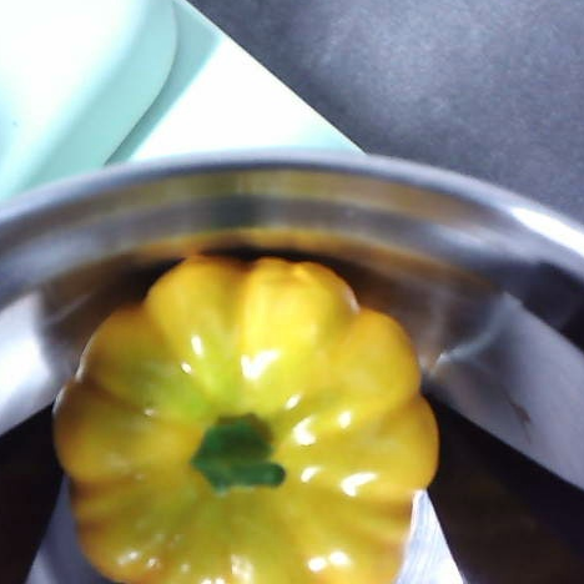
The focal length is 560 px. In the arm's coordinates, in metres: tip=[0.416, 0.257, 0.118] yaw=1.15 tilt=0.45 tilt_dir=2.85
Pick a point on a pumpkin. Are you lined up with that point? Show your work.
Pumpkin: pixel (246, 422)
Going straight down, the gripper lands at: (245, 417)
Gap right in the image ≈ 0.001 m
Gap up in the image ≈ 0.001 m
Image right, in the arm's axes = (cos(yaw), sin(yaw)) = (cos(1.15), sin(1.15)) = (0.408, 0.913)
Image up, in the arm's axes = (-sin(yaw), cos(yaw)) = (-0.913, 0.408)
Move = gap right × image right + gap up × image up = 0.001 × (0.408, 0.913) + 0.001 × (-0.913, 0.408) = (-0.001, 0.001) m
Target = tip + move = (0.416, 0.257) + (-0.001, 0.001) = (0.415, 0.258) m
Length of the move = √((-0.001)² + 0.001²) = 0.001 m
Lined up (within 0.02 m)? 0.001 < 0.02, so yes
